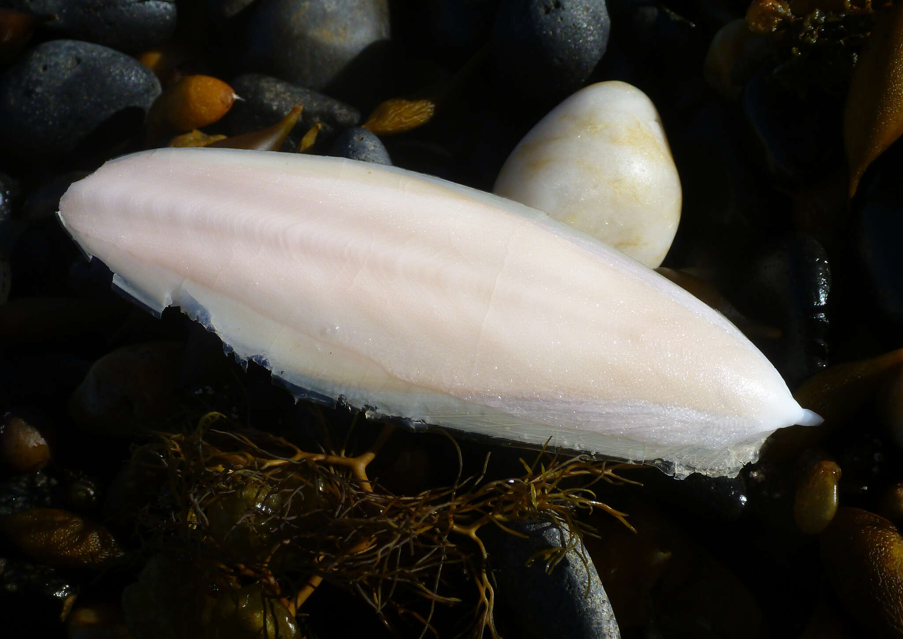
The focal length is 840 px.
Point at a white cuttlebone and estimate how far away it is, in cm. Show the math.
Pixel: (434, 306)
Endpoints: (70, 192), (813, 420)
Size in pixels = √((813 - 70)² + (420 - 192)²) = 777 px
True size ≈ 13.6 cm
Depth = focal length × true size / size in pixels = 840 × 13.6 / 777 = 14.7 cm
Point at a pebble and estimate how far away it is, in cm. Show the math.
Pixel: (600, 170)
Endpoints: (537, 125), (676, 226)
Size in pixels = √((676 - 537)² + (226 - 125)²) = 172 px
True size ≈ 3.6 cm
Depth = focal length × true size / size in pixels = 840 × 3.6 / 172 = 17.6 cm
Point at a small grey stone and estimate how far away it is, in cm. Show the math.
Pixel: (282, 101)
Endpoints: (236, 100), (359, 120)
Size in pixels = √((359 - 236)² + (120 - 100)²) = 125 px
True size ≈ 3.1 cm
Depth = focal length × true size / size in pixels = 840 × 3.1 / 125 = 20.8 cm
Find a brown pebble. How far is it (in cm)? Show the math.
Pixel: (129, 390)
Endpoints: (77, 422), (183, 354)
Size in pixels = √((183 - 77)² + (422 - 354)²) = 126 px
True size ≈ 2.5 cm
Depth = focal length × true size / size in pixels = 840 × 2.5 / 126 = 16.7 cm
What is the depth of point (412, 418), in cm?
14.0
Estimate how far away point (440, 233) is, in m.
0.152
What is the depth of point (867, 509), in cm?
15.8
